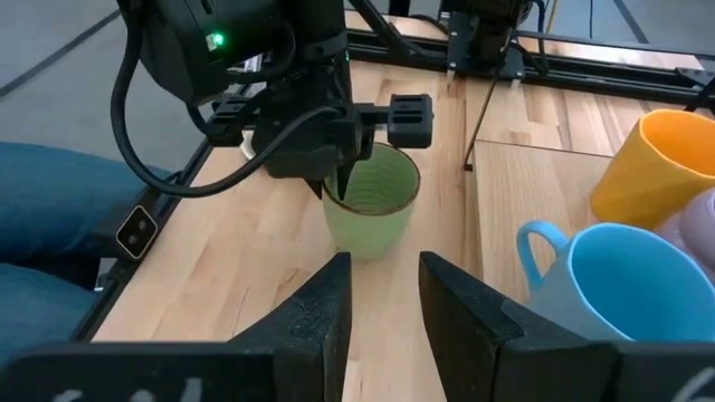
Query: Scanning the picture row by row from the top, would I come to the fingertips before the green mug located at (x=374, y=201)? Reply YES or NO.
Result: NO
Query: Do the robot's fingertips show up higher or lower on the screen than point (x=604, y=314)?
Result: higher
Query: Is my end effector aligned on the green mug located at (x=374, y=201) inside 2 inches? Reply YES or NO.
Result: NO
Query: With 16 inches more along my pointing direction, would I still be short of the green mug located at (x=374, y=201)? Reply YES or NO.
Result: NO
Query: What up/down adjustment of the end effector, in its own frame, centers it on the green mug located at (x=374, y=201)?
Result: 2.9 inches down
